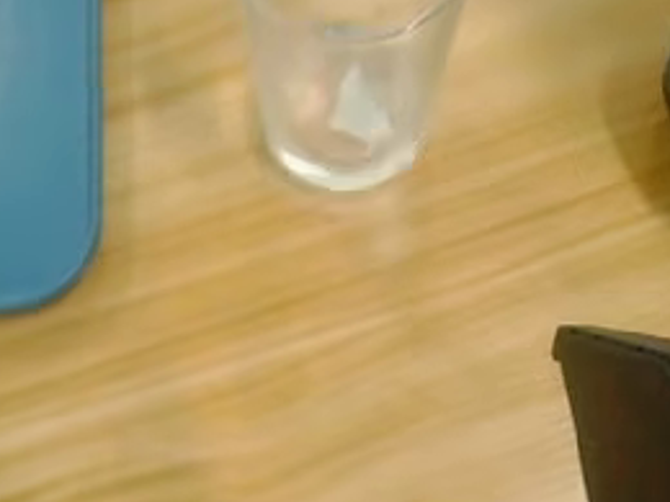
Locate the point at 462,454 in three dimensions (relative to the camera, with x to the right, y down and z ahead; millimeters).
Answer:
(45, 70, 263)

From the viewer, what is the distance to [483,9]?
1.114 feet

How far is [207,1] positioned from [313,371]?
0.541ft

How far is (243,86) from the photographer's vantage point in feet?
1.068

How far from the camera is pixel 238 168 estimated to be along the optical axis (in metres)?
0.310

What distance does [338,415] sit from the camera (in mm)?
269

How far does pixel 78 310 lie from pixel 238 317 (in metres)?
0.061

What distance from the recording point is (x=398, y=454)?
10.35 inches

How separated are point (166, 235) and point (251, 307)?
45 mm

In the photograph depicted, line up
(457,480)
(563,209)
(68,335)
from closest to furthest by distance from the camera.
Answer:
(457,480) → (68,335) → (563,209)

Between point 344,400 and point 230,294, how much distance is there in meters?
0.059

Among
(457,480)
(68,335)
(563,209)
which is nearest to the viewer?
(457,480)

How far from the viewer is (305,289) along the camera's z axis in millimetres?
289

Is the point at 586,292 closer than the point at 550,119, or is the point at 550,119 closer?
the point at 586,292

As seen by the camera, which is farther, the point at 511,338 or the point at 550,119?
the point at 550,119

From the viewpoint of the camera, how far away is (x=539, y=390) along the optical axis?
273 mm

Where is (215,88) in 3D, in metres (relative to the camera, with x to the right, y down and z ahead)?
(-0.049, -0.063, 0.325)

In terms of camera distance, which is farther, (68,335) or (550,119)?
(550,119)

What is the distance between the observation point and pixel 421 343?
28.0 cm

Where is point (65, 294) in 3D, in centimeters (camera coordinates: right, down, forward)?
(-10.2, 1.6, 28.8)

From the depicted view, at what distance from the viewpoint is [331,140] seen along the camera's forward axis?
28.2 centimetres

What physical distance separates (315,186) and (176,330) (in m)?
0.077

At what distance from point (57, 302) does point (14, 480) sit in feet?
0.227
